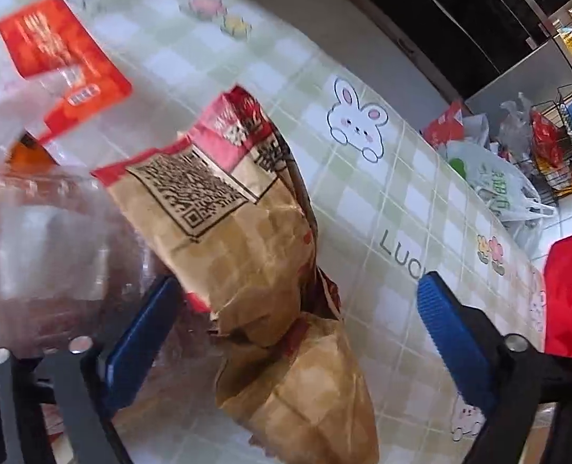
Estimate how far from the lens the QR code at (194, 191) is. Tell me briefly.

About 0.110 m from the camera.

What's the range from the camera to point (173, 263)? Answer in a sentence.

The depth is 0.090 m.

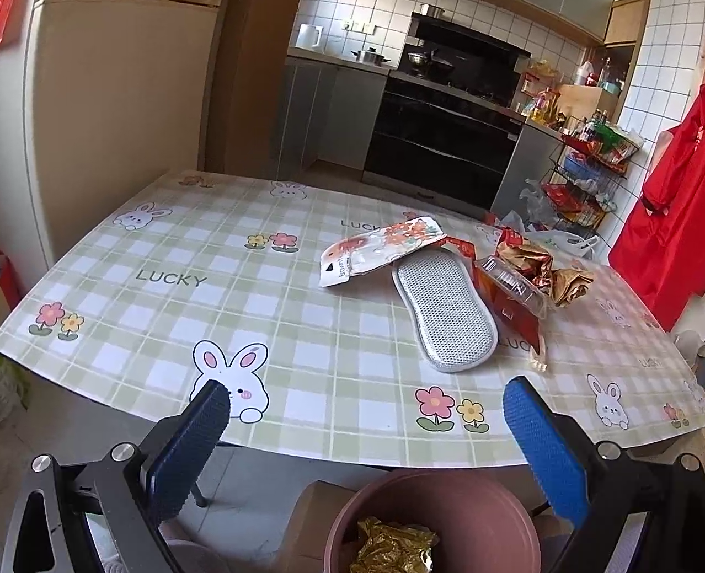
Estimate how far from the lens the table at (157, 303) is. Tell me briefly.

About 0.337 m from the camera.

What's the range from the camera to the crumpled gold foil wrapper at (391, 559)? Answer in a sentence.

The depth is 0.372 m.

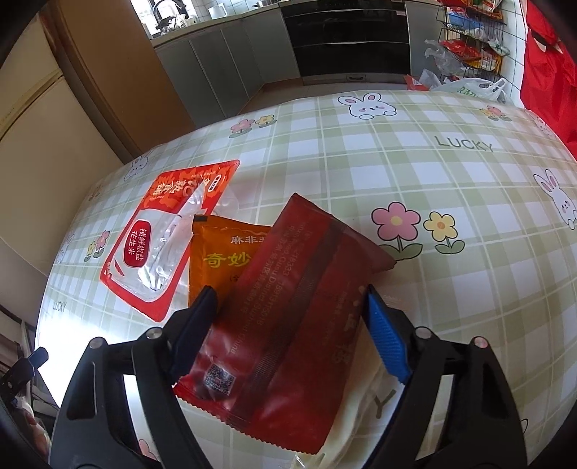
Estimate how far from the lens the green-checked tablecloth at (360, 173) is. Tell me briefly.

About 0.203 m from the camera.

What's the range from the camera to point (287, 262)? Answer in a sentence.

The depth is 0.121 m.

